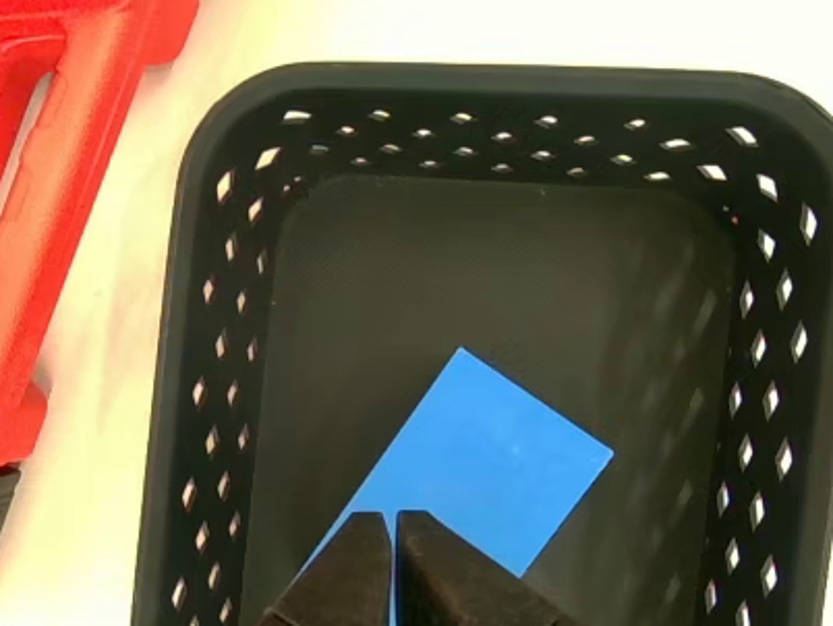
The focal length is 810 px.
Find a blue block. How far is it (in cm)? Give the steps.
Pixel: (483, 457)
Endpoints: (390, 448), (537, 551)
Size in the image = √((537 − 390)² + (551 − 448)²) = 179 px
True size ≈ 3.8 cm
Distance = focal length × true size / size in the image = 810 × 3.8 / 179 = 17.2 cm
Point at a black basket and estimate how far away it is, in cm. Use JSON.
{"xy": [639, 239], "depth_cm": 21.5}
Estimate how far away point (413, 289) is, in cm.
22.7
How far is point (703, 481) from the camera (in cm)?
21.2
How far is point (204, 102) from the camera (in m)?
0.243
